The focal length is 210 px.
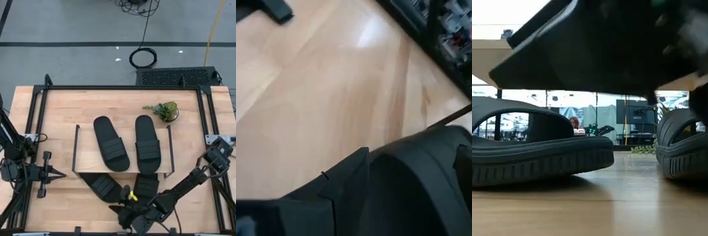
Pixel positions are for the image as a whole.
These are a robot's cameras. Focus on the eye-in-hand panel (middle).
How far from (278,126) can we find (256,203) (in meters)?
0.12

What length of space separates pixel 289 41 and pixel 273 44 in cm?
1.7

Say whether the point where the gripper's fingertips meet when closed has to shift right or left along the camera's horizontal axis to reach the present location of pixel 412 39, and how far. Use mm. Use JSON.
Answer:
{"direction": "right", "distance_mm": 85}

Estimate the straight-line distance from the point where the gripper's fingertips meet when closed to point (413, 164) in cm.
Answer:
4.4

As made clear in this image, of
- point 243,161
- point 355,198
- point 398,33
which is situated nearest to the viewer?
point 355,198

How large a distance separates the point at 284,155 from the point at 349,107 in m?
0.08

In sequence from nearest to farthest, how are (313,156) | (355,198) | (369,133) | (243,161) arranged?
(355,198) < (243,161) < (313,156) < (369,133)

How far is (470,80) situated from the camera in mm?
461

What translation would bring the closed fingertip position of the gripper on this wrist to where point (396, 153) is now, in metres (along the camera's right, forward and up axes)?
(0.002, 0.047, -0.007)

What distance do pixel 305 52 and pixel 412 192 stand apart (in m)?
0.16

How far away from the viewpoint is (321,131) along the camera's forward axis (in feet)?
0.58

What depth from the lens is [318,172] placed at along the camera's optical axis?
15.8 centimetres

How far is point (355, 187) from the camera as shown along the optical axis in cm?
7.9

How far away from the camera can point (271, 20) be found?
20.1 centimetres

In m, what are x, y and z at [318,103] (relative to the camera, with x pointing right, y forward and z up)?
(-0.029, 0.189, 0.013)

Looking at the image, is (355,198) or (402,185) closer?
(355,198)

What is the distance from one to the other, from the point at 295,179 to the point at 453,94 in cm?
37.6

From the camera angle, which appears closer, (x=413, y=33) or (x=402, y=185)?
(x=402, y=185)

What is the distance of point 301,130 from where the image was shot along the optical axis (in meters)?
0.17

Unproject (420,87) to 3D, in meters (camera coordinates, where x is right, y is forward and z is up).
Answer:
(0.109, 0.333, 0.050)

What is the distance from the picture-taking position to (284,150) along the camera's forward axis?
0.496 feet

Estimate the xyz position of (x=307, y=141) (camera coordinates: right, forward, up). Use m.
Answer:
(-0.033, 0.165, -0.018)

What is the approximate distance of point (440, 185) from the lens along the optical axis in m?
0.14

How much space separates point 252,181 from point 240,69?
0.08 m

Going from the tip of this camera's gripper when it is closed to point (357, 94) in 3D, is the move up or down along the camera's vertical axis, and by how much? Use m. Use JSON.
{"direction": "up", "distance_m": 0.044}

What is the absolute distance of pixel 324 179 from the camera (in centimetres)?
7.1
